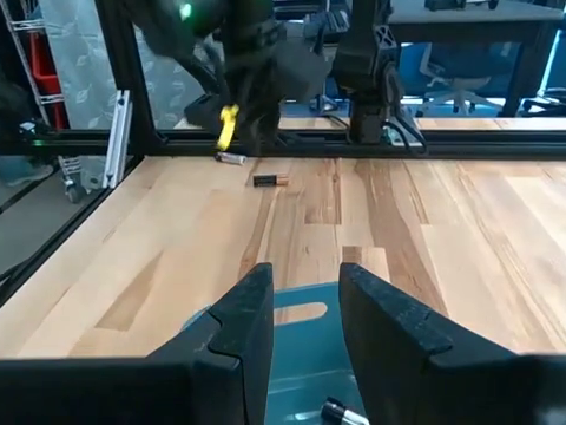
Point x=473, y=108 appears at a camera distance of 3.141 meters.
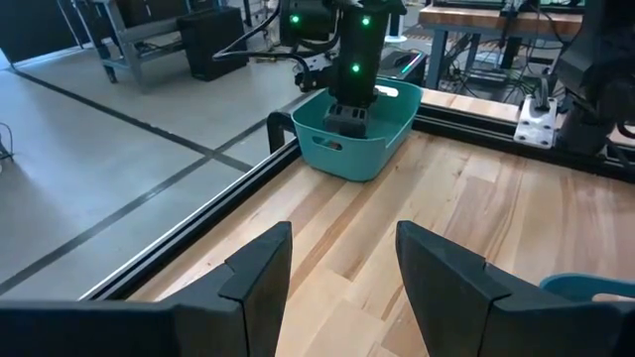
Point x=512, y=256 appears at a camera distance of 0.343 meters.
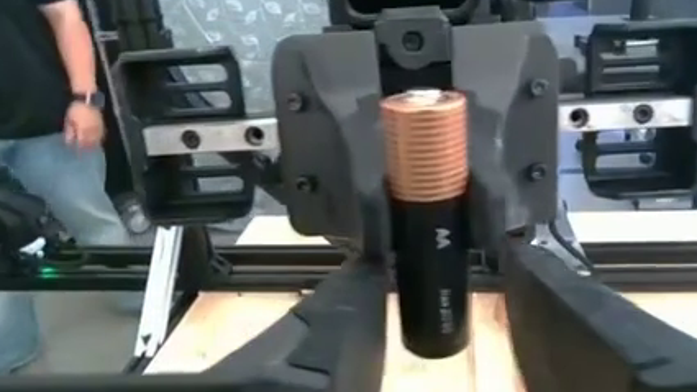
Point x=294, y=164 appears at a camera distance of 0.147 meters.
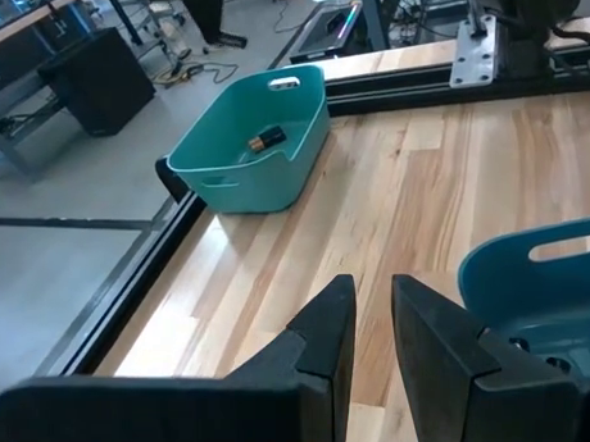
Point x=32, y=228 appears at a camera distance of 2.695 meters.
